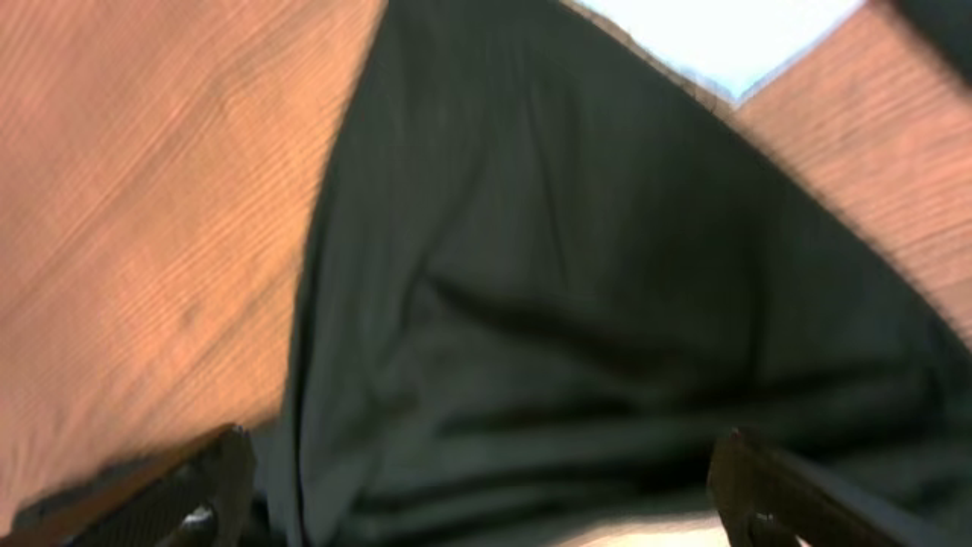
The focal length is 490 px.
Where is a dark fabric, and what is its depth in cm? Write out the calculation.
Pixel: (588, 297)
Edges: (304, 272), (895, 272)
Size in pixels = 895 - 304 = 591 px
Actual size: about 29.9 cm
Distance = focal length * actual size / size in pixels = 490 * 29.9 / 591 = 24.8 cm
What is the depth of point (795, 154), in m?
0.21
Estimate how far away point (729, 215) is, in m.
0.23
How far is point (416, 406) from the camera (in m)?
0.29
